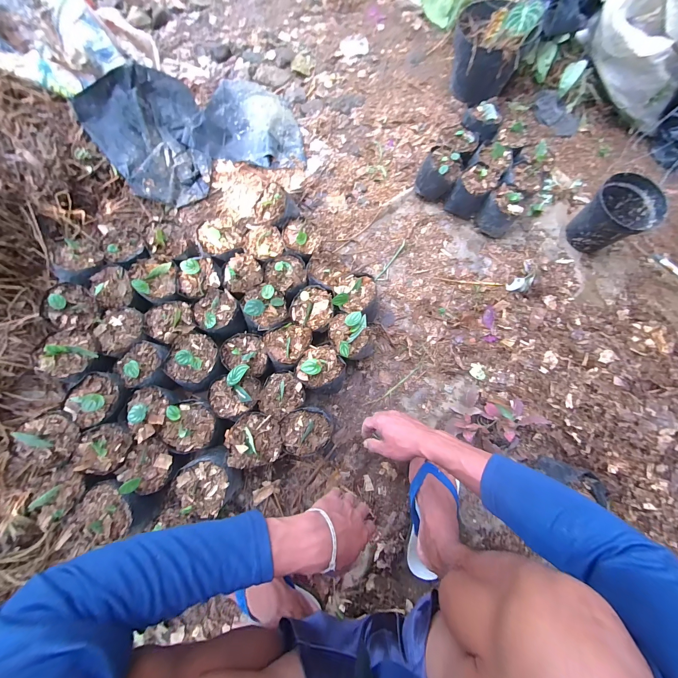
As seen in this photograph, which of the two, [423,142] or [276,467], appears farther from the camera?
[423,142]

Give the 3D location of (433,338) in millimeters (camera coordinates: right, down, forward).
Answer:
(231, -1, 720)

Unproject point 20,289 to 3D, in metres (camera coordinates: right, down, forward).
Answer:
(-0.661, -0.103, 0.613)

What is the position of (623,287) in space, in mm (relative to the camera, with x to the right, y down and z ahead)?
(748, -135, 776)

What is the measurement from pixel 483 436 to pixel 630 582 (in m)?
0.389

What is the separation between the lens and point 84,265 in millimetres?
611

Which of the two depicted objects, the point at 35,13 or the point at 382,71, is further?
the point at 382,71

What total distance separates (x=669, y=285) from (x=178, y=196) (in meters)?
1.312

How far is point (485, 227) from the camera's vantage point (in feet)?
2.601

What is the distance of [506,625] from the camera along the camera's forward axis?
0.696 feet

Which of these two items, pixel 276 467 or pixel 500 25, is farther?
pixel 500 25

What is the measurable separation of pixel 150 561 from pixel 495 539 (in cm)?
61.0

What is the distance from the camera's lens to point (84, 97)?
2.221 feet

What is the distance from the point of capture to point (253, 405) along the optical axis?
1.912 ft

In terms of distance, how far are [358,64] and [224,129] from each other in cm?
52.3

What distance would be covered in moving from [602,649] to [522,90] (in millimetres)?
1344

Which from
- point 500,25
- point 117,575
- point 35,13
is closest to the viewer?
point 117,575

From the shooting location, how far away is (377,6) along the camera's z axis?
110.0 centimetres

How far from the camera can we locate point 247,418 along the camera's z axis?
0.566 m

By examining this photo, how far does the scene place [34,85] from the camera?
0.656 m

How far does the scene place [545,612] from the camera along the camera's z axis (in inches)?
7.76

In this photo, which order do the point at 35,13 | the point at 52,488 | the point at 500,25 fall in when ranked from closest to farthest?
the point at 52,488, the point at 35,13, the point at 500,25

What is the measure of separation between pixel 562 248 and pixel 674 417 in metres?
0.472
